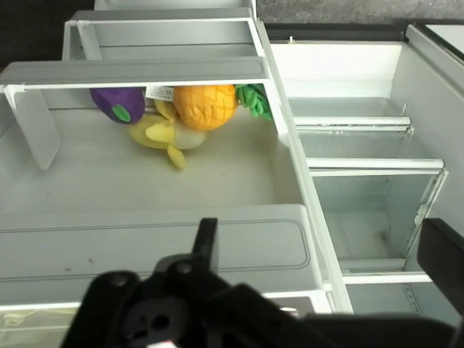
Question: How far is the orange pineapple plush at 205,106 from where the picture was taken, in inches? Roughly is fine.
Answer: 21

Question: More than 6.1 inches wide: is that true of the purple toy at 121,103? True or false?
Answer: False.

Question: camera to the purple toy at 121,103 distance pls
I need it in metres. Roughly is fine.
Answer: 0.55

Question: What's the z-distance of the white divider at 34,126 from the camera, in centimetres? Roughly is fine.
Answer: 55

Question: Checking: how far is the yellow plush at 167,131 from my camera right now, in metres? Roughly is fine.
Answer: 0.59

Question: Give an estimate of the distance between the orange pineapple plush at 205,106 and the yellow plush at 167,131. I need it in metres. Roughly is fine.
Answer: 0.09

